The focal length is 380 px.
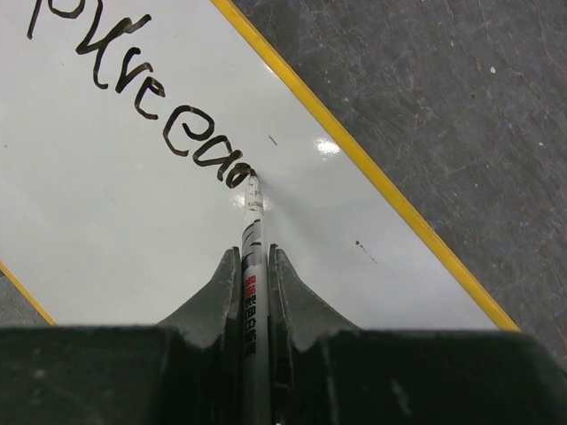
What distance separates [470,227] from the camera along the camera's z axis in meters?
0.41

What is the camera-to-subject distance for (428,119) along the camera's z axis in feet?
1.37

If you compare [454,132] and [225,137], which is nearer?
[225,137]

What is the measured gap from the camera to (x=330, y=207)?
0.18m

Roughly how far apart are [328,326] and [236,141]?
5.09 inches

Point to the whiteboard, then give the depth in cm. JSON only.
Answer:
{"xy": [110, 230], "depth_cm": 23.7}

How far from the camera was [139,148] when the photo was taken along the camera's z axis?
20.8cm

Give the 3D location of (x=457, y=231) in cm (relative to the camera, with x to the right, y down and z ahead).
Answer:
(18.0, 2.0, 40.7)

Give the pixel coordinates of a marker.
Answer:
[252,226]

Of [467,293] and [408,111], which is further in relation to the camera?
[408,111]

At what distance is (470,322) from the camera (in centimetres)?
18.4

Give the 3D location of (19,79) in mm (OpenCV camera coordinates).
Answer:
(-158, -80, 219)

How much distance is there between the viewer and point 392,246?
18.3 centimetres

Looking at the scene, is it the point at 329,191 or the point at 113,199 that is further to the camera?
the point at 113,199

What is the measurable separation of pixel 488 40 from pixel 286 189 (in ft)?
1.29

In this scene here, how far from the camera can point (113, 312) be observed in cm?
26.6

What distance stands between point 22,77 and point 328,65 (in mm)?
285

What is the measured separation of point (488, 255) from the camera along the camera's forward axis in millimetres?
411

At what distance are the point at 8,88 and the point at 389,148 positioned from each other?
1.090 feet
